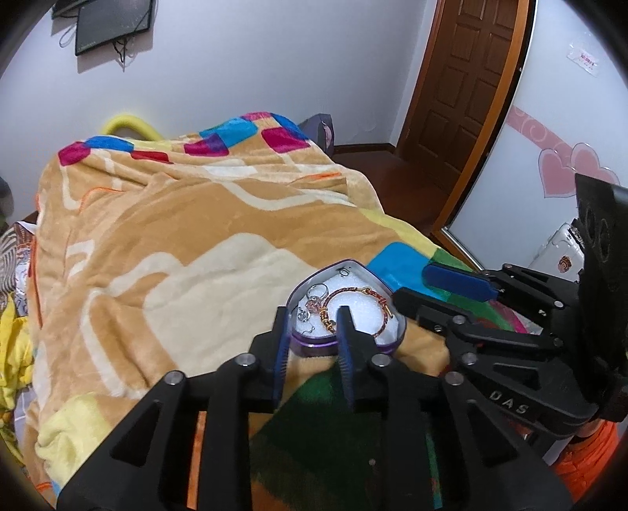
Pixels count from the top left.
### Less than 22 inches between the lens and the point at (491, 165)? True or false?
False.

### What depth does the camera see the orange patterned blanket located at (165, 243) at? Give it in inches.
9.1

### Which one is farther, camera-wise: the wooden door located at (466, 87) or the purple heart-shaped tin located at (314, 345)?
wooden door

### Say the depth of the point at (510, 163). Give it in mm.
743

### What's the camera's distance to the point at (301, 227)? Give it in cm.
30.3

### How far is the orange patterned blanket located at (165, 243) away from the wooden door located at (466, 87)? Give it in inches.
76.0

